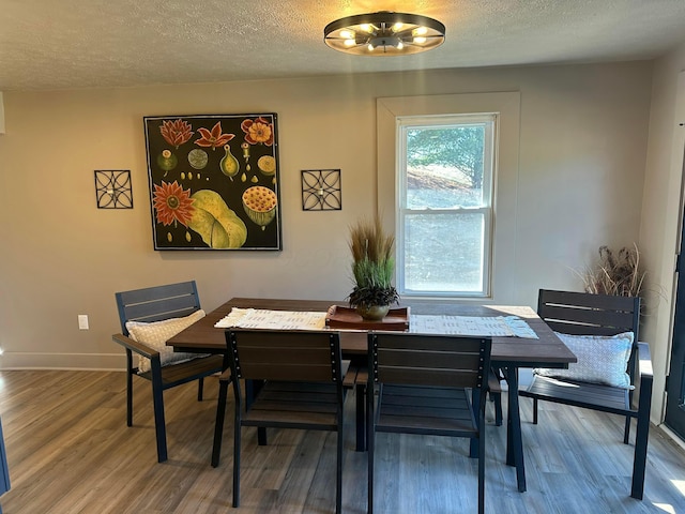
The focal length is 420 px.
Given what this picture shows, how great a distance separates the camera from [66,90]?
10.3 ft

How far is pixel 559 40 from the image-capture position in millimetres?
2303

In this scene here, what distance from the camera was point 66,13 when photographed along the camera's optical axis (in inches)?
74.0

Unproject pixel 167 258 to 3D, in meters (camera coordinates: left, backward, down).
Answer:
(1.37, -3.27, 0.01)

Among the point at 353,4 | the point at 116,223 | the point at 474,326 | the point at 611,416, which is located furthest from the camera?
the point at 116,223

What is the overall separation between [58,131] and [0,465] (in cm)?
240

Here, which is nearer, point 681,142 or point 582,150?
point 681,142

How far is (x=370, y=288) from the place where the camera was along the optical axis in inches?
82.9

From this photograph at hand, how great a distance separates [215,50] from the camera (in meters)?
2.40

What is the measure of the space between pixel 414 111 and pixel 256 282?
1.70 metres

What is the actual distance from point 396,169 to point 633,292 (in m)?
1.72

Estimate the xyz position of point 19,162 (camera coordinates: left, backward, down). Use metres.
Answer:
(2.51, -3.25, -0.74)

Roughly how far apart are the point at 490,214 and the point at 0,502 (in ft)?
10.4

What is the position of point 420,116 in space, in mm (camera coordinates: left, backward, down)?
(-540, -2910, -980)

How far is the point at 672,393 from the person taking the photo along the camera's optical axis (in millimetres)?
2438

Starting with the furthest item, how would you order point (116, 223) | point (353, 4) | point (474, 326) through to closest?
point (116, 223), point (474, 326), point (353, 4)

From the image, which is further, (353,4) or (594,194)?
(594,194)

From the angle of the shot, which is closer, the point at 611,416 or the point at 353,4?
the point at 353,4

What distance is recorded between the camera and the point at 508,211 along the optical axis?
2891 millimetres

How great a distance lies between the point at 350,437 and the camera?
7.91ft

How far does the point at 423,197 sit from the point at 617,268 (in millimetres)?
1352

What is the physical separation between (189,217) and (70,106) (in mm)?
1235

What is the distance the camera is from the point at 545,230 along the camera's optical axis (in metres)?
2.90
